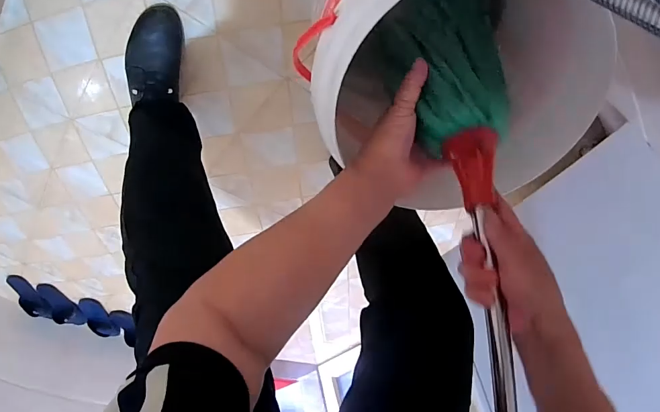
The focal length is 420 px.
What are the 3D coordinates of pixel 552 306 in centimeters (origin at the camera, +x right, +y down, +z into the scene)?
(19.1, 9.1, 31.8)

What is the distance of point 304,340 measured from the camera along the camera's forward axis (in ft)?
6.67

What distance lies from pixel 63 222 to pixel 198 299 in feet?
2.61

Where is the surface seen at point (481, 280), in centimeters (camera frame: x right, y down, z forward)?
(13.2, 6.7, 34.4)

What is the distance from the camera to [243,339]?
0.28m

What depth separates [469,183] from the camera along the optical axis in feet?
1.24

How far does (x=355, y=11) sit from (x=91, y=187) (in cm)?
73.0

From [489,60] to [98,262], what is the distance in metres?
1.05

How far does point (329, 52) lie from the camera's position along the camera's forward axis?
0.32 meters

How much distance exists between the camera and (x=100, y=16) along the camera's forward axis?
532 mm

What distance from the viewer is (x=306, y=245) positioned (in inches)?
12.70

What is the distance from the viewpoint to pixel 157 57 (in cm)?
56.5

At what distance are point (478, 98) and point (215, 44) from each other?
1.475ft

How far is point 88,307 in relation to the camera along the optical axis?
3.743 ft

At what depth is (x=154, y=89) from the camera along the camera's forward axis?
0.58 metres

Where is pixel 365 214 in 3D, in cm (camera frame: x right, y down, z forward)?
(3.1, 0.7, 36.0)
